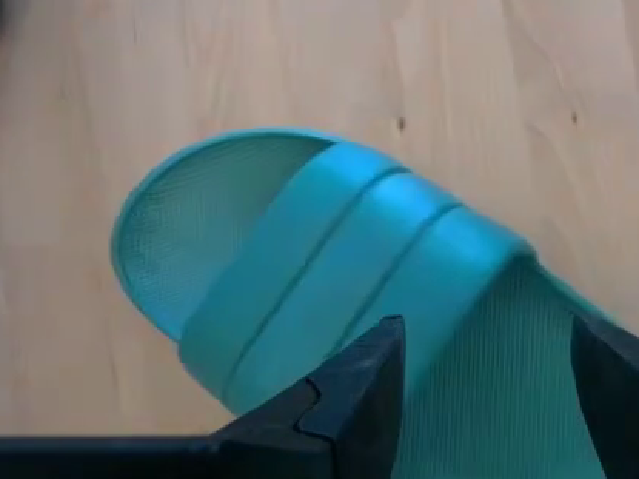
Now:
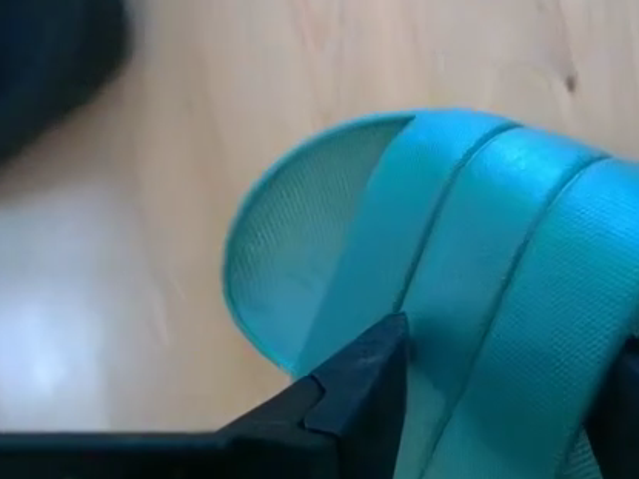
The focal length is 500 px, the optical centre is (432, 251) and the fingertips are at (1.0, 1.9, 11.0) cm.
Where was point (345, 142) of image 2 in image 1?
[240, 146]
